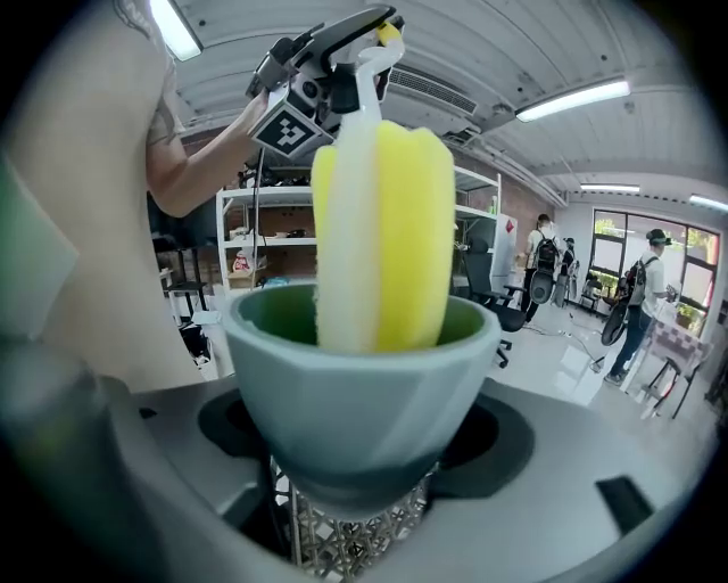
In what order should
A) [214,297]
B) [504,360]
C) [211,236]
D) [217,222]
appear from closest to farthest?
[217,222] → [504,360] → [211,236] → [214,297]

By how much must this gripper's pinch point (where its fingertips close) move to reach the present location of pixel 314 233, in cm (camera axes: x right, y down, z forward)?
(-56.7, -70.5, 186.1)

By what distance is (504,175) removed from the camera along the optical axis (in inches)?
93.17

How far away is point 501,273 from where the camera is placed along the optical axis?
2.061m

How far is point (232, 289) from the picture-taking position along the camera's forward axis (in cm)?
134.8

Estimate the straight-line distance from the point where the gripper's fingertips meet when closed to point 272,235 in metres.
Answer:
2.150

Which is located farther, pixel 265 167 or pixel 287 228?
pixel 287 228

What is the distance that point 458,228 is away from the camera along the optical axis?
2357mm

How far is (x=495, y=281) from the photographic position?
2059 millimetres

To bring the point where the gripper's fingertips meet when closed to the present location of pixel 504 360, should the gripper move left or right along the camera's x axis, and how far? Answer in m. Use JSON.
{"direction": "right", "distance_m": 1.350}

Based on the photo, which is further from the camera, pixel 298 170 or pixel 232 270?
pixel 298 170

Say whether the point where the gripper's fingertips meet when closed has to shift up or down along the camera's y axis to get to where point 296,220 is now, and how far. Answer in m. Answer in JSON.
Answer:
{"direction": "up", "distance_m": 0.852}

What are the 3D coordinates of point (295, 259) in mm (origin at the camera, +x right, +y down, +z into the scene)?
(-819, -356, 1997)

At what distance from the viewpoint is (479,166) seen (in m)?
2.181

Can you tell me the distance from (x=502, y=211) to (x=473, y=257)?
2.149 m

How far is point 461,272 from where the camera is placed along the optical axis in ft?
8.276

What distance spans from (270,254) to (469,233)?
9.149ft

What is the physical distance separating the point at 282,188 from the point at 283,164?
2.275ft

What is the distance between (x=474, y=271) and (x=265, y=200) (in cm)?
221.1

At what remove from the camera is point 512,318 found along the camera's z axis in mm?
1253

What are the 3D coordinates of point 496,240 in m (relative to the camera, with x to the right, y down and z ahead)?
(1.740, -0.615, 1.850)

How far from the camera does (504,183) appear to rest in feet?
7.899

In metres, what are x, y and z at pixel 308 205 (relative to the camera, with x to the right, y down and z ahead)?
(-0.623, -0.964, 1.838)

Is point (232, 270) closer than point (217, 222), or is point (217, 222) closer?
point (217, 222)

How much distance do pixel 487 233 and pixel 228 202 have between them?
306.2 cm

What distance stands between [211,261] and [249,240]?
108.8cm

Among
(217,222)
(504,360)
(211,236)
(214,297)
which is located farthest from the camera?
(214,297)
